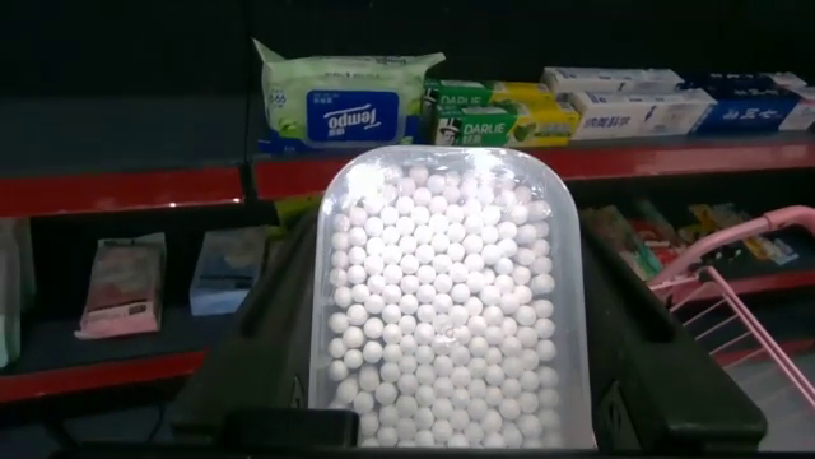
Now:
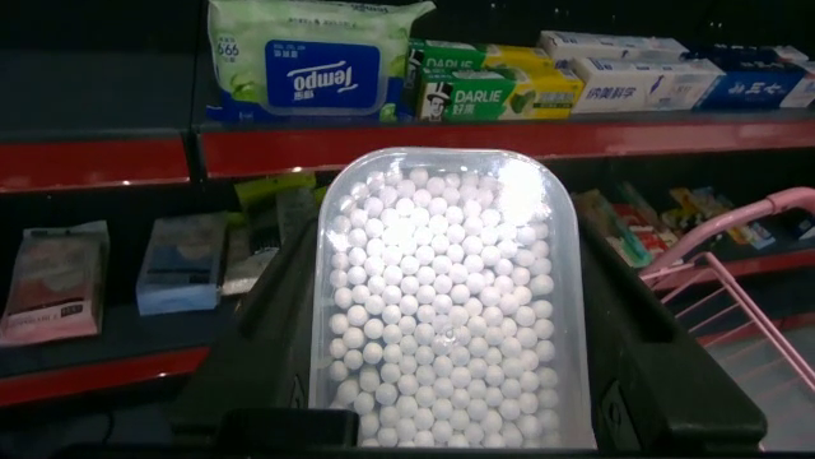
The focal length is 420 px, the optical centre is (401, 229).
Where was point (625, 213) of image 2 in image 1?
[642, 228]
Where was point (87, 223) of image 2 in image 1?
[148, 235]
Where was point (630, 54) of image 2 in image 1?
[627, 86]
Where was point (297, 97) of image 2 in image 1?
[331, 133]
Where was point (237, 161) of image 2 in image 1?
[282, 185]
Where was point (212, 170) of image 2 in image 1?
[260, 193]
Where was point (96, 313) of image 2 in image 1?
[156, 312]
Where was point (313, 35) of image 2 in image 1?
[345, 85]
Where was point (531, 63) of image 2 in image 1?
[533, 97]
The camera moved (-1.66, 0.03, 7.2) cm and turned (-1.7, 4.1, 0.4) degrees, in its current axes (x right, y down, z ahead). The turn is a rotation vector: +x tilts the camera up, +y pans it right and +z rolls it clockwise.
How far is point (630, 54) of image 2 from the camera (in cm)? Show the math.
Same point in image 1: (627, 86)
Lens distortion: small
With the camera's turn undone = (627, 86) rotated by (1.7, -4.1, -0.4) degrees = (591, 76)
Shift in x = 591 - 630 = -39 px
Pixels from centre = 591 - 401 = 190 px
Depth = (focal length * move right - pixels from centre * move ahead) / shift = (420 * (-1.66) - 190 * 7.2) / (-39) = (-697.2 - 1368) / (-39) = -2065.2 / (-39) = 53.0 cm
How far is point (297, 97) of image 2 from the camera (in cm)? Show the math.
Same point in image 1: (331, 133)
Lens distortion: small
With the camera's turn undone = (331, 133) rotated by (1.7, -4.1, -0.4) degrees = (298, 119)
Shift in y = 119 - 97 = 22 px
Pixels from centre = 119 - 229 = -110 px
Depth = (focal length * move down - pixels from centre * move ahead) / shift = (420 * 0.03 - (-110) * 7.2) / 22 = (12.6 - (-792)) / 22 = 804.6 / 22 = 36.6 cm
